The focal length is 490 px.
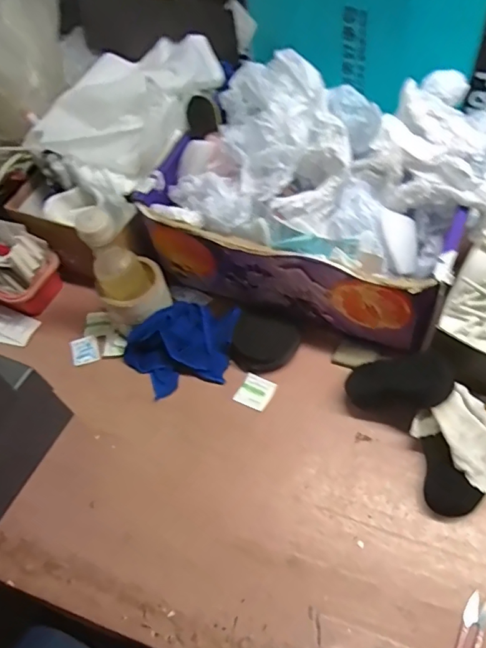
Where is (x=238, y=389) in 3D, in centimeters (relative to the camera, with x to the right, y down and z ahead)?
(-0.5, 9.1, 65.6)

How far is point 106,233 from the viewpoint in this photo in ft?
1.985

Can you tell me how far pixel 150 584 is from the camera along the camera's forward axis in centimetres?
51.7

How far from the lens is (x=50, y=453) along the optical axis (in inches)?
24.99

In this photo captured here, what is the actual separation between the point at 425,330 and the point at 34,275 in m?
0.544

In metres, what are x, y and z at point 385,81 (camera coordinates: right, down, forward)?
(0.195, -0.317, 0.698)

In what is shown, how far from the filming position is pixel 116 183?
2.421ft

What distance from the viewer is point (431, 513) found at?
519 mm

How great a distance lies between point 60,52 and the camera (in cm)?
91.2

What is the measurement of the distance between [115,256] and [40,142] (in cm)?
19.5

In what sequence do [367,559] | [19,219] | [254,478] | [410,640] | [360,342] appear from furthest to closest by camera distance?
[19,219] → [360,342] → [254,478] → [367,559] → [410,640]

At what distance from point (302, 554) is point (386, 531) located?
0.327 feet

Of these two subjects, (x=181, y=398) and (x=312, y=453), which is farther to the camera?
(x=181, y=398)

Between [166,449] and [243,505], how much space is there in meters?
0.129

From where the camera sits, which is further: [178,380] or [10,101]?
[10,101]

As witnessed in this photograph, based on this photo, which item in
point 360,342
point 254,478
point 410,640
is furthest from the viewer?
point 360,342

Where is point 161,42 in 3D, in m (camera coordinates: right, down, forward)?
(-0.120, -0.424, 0.858)

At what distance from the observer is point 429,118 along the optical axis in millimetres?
610

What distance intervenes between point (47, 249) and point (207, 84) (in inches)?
12.85

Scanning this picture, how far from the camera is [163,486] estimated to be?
59.3 centimetres

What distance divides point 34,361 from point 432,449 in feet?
1.830

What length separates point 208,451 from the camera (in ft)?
2.011

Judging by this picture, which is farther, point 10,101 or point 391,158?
point 10,101
